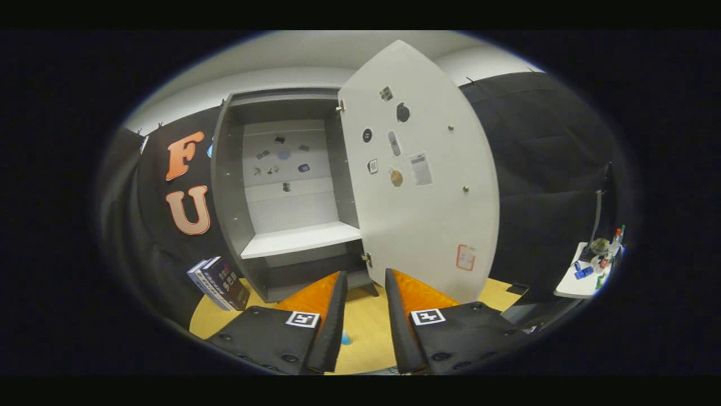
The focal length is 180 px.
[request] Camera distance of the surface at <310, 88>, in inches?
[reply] 18.4 inches
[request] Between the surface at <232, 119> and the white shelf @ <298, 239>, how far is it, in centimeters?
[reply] 52.7 centimeters
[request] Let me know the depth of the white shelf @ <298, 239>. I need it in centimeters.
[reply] 54.8 centimeters
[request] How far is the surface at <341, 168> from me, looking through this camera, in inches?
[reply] 25.2 inches
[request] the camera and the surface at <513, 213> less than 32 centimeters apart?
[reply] no
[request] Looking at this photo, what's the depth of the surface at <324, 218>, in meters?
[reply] 0.758 meters
